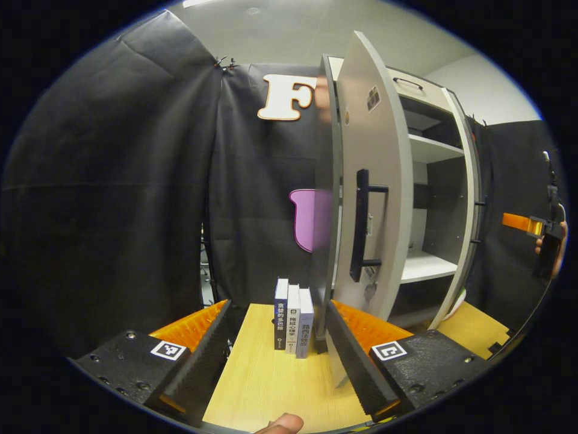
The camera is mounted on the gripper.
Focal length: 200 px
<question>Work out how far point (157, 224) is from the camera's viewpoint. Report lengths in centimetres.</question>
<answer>Approximately 42.9 centimetres.</answer>
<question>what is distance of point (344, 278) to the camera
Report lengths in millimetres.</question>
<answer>Approximately 357 millimetres.</answer>
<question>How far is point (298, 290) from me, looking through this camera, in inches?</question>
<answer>Approximately 22.8 inches.</answer>
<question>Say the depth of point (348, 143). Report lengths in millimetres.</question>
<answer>Approximately 345 millimetres.</answer>
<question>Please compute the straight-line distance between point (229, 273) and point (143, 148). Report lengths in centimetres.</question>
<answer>Approximately 60.9 centimetres.</answer>
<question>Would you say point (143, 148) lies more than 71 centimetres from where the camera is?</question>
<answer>No.</answer>
